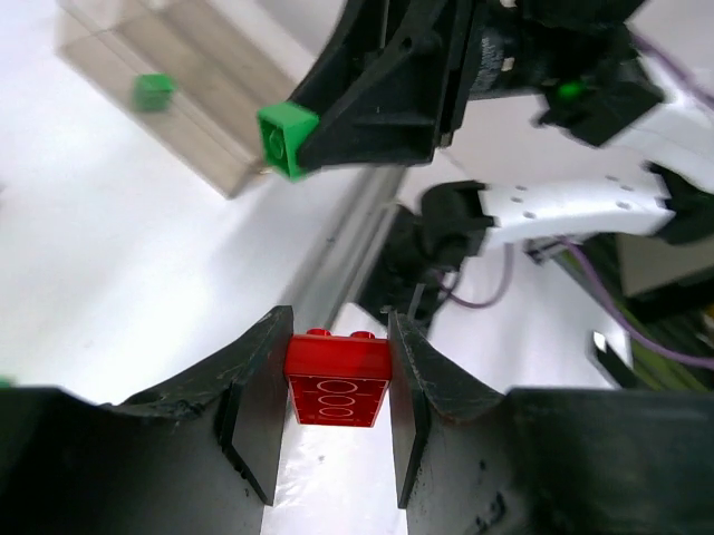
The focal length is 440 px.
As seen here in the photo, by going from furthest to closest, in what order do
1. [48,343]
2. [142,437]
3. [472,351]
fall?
[472,351] > [48,343] > [142,437]

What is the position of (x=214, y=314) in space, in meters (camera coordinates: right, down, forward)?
(-0.134, 0.041, 0.413)

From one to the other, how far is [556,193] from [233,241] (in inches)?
13.74

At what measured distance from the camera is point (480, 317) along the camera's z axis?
2.142 ft

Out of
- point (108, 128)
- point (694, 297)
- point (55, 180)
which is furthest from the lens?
point (694, 297)

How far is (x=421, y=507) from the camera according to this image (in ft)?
0.23

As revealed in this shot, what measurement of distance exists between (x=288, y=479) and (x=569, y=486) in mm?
398

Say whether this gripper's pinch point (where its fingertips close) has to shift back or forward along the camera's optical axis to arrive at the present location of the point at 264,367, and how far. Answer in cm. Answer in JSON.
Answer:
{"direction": "back", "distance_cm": 4.8}

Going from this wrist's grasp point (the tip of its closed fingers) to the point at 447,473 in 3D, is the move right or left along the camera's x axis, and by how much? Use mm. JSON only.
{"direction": "right", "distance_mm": 18}

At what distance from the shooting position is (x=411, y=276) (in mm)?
555

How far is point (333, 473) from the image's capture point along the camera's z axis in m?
0.41

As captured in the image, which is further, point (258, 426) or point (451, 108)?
point (451, 108)

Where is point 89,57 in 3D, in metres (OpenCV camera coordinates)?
(-0.277, -0.223, 0.450)

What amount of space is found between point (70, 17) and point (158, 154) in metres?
0.17

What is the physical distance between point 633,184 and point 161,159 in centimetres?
49.9

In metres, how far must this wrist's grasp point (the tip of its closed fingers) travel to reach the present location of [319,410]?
0.04

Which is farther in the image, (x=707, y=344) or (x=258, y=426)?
(x=707, y=344)

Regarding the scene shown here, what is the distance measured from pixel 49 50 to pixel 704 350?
4.23 m

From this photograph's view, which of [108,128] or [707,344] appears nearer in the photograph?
[108,128]

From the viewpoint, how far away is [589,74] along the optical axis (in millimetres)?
284

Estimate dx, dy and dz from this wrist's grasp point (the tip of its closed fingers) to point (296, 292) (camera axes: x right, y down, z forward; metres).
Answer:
(-0.061, 0.007, 0.337)

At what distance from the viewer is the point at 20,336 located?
0.32 meters

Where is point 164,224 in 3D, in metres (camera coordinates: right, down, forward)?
(-0.185, -0.045, 0.420)

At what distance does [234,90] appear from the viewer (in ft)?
1.81

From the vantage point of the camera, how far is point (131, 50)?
48.3 centimetres

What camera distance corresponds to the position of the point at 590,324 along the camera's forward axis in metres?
0.85

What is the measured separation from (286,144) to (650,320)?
3432mm
